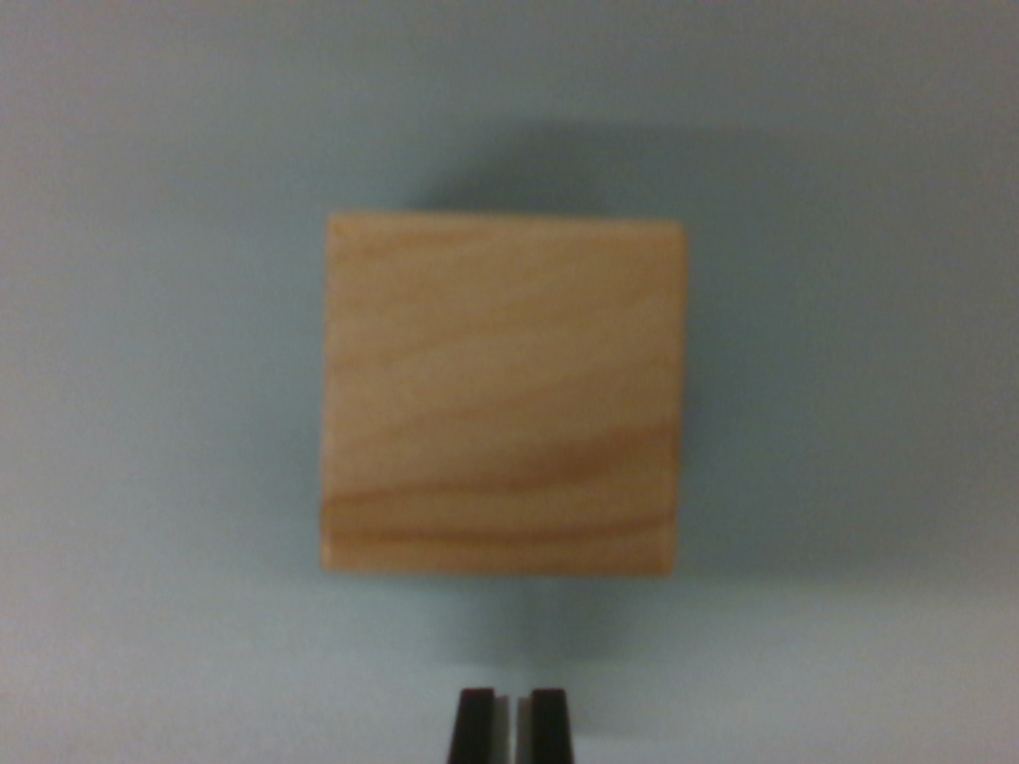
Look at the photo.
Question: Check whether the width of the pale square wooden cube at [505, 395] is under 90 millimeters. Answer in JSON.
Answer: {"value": true}

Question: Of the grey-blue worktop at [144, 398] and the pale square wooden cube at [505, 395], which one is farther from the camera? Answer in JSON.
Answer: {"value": "grey-blue worktop"}

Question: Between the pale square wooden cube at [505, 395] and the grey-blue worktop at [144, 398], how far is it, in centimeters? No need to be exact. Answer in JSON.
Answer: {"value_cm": 7}

